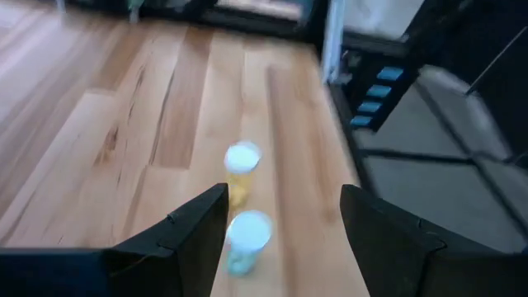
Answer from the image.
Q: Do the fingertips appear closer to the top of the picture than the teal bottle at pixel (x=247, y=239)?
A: yes
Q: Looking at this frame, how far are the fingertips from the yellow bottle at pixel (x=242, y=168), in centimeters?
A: 10.1 cm
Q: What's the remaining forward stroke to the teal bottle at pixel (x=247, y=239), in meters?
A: 0.042 m
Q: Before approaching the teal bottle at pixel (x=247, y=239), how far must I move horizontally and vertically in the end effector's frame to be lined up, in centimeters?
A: left: 2.2 cm, down: 5.5 cm
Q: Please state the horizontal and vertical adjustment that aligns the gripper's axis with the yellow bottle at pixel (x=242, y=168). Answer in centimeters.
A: left: 2.9 cm, down: 2.8 cm
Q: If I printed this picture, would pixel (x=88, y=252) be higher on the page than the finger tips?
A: no
